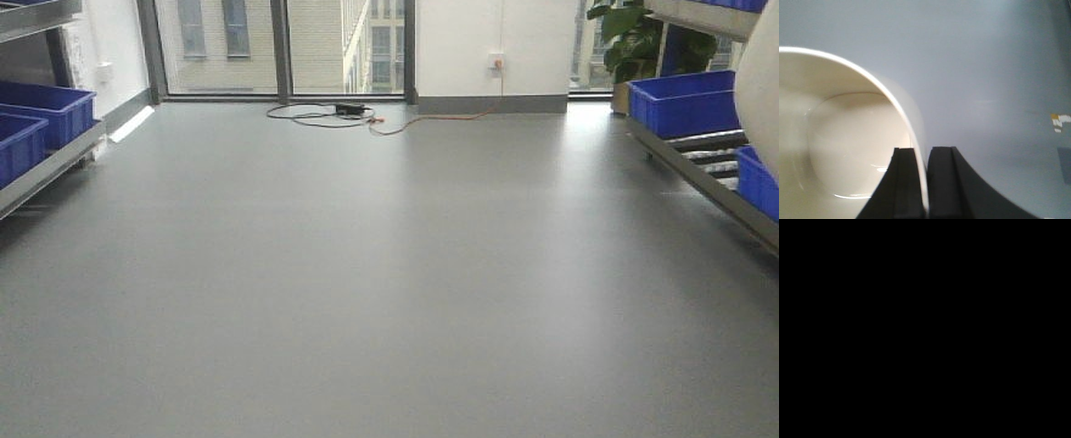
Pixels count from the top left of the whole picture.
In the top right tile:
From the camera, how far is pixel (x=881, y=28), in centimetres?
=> 131 centimetres
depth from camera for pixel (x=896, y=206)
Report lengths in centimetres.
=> 7 centimetres
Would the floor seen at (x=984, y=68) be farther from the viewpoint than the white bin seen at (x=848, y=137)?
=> yes
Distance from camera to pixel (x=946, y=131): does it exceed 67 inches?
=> no
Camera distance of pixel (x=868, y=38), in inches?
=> 61 inches
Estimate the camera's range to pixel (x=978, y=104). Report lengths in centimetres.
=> 124 centimetres
